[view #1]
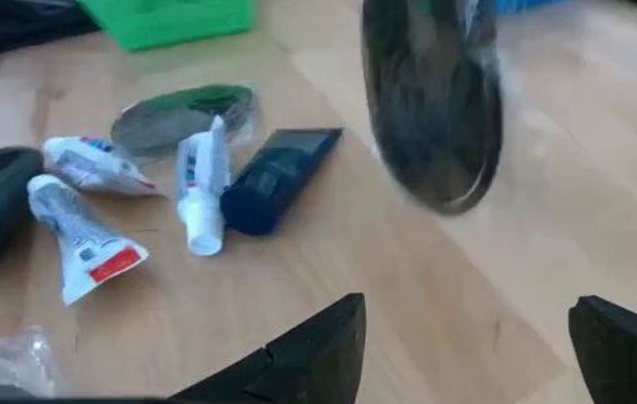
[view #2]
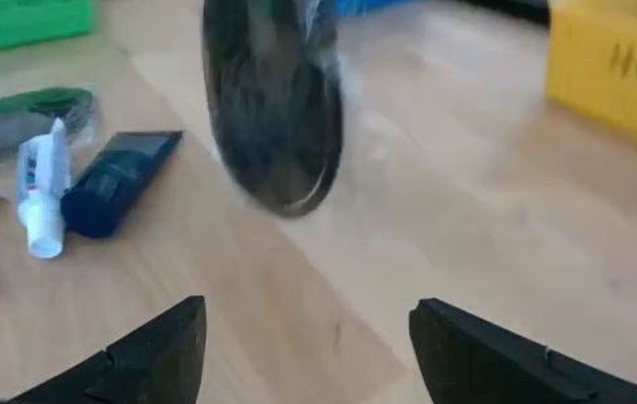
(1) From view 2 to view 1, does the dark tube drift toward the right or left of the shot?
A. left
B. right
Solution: B.
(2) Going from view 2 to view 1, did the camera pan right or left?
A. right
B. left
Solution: B.
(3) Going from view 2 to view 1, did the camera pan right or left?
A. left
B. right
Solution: A.
